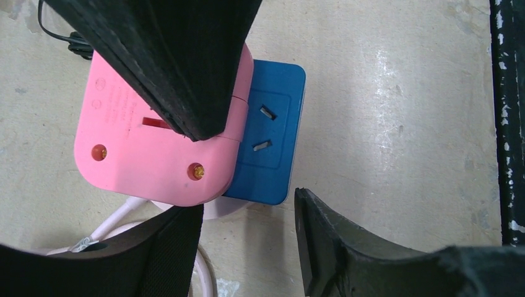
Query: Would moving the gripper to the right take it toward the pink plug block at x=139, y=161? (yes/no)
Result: no
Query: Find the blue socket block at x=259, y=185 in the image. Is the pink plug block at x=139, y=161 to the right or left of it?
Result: left
